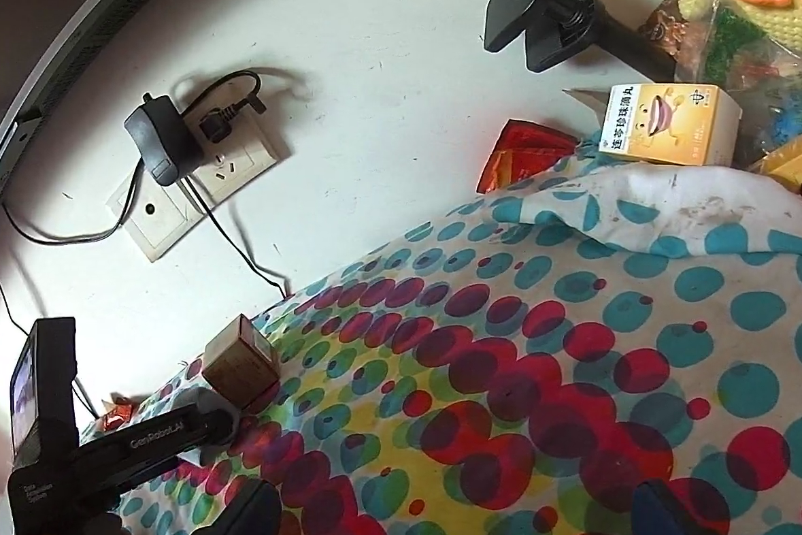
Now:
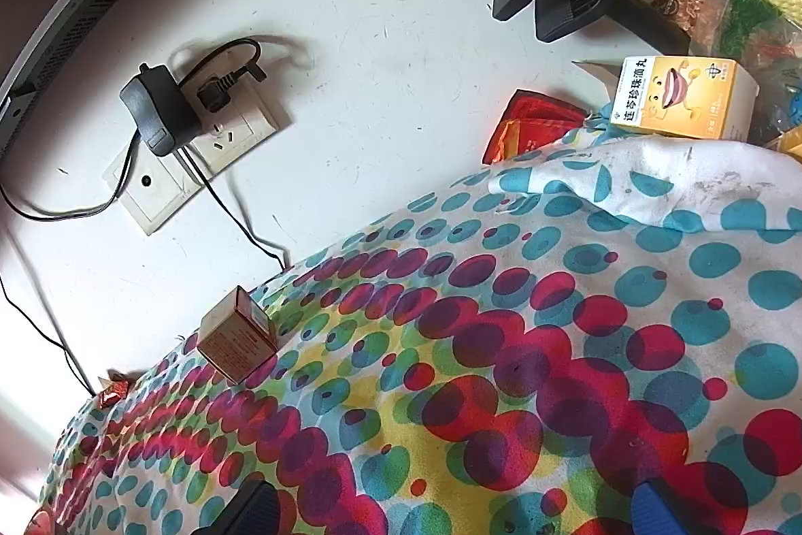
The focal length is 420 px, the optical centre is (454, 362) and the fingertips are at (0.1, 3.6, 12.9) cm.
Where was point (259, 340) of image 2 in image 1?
[261, 367]
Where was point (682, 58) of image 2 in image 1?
[667, 86]
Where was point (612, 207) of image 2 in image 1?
[601, 236]
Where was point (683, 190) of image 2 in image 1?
[669, 216]
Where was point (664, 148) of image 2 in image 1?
[649, 176]
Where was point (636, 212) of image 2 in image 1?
[623, 240]
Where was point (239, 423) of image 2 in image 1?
[243, 446]
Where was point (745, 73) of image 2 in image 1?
[728, 98]
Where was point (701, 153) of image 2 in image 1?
[685, 180]
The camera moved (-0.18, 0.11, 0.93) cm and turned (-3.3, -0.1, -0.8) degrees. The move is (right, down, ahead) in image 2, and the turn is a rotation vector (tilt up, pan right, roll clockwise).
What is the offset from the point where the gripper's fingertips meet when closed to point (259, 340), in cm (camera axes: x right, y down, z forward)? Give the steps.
Same point in image 1: (261, 367)
Lens distortion: small
Without the rotation = (261, 367) rotated by (3.3, 0.1, 0.8) degrees = (262, 340)
Parallax in x = 262 - 259 = 3 px, too small to triangulate
Estimated depth ≈ 26.9 cm
Right of the camera ≈ -13.6 cm
Down from the camera ≈ -1.5 cm
Offset = (right, down, depth) - fingertips = (-13.6, -1.5, 26.9) - (0.1, 3.6, 12.9) = (-13.7, -5.1, 14.0) cm
If I closed now, would that point be between the fingertips? no
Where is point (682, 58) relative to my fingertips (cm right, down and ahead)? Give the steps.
Same point in image 1: (667, 86)
Lens distortion: too large to triangulate
Estimated depth ≈ 16.6 cm
Right of the camera ≈ 13.0 cm
Down from the camera ≈ -17.3 cm
Offset = (right, down, depth) - fingertips = (13.0, -17.3, 16.6) - (0.1, 3.6, 12.9) = (12.9, -20.9, 3.7) cm
If I closed now, would that point be between the fingertips? no
